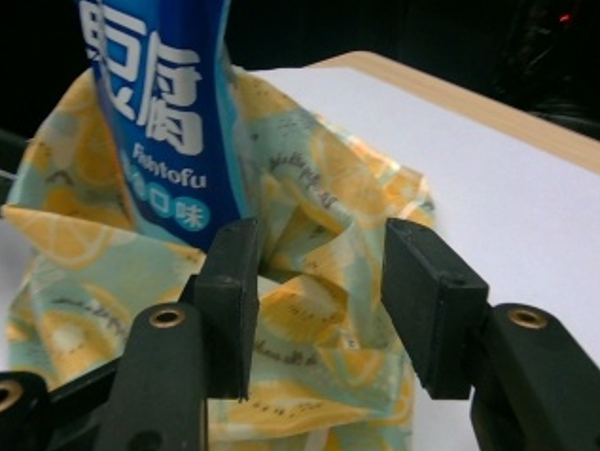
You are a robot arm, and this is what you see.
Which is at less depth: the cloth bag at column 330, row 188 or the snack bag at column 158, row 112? Looks like the snack bag.
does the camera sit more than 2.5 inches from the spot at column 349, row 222 Yes.
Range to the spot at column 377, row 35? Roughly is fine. The spot at column 377, row 35 sits about 56 inches away.
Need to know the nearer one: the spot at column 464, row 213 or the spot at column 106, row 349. The spot at column 106, row 349 sits closer.
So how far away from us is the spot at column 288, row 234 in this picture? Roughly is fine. It's 7 inches away.
